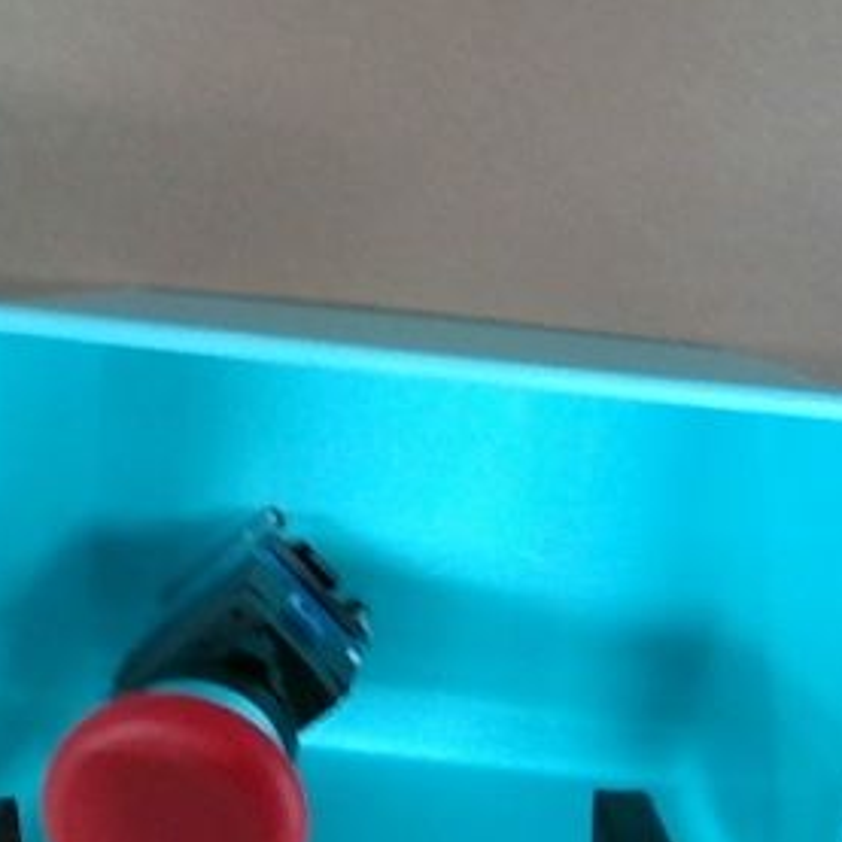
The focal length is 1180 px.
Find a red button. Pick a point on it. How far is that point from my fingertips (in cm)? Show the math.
Where the fingertips would meet: at (309, 838), depth ≈ 16.4 cm
Red button: at (174, 804), depth ≈ 16.1 cm
Ahead = object depth - fingertip depth = 16.1 - 16.4 = -0.3 cm
Right of the fingertips ≈ -1.8 cm
Down from the fingertips ≈ -0.6 cm
Straight-line distance = sqrt(ahead^2 + right^2 + down^2) = sqrt((-0.3)^2 + (-1.8)^2 + (-0.6)^2) = 1.9 cm
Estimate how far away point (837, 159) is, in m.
0.213
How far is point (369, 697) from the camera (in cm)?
24.3
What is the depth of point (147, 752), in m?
0.160
